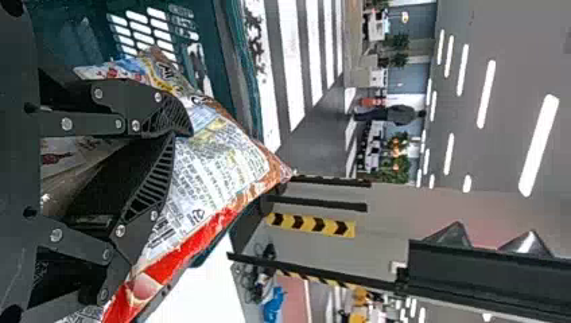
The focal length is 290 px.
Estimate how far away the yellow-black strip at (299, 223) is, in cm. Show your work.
True size ~ 78.3 cm
Endpoints: (267, 219), (355, 230)
Size in pixels = sqrt((355 - 267)**2 + (230 - 219)**2) = 89 px
Depth = focal length * true size / size in pixels = 290 * 78.3 / 89 = 255.1 cm
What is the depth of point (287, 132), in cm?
301.8
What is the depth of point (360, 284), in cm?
157.0
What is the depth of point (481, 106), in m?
5.595
